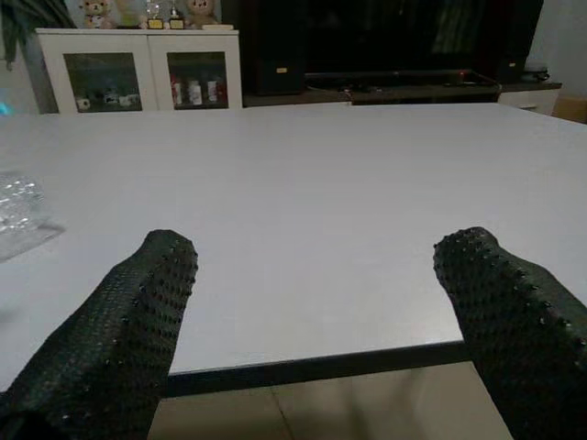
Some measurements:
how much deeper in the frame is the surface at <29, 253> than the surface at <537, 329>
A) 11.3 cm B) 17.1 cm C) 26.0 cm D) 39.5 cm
B

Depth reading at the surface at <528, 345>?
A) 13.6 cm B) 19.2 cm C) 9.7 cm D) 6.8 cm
D

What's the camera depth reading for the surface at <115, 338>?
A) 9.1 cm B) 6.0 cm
B

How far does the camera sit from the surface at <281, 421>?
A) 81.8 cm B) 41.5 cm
A

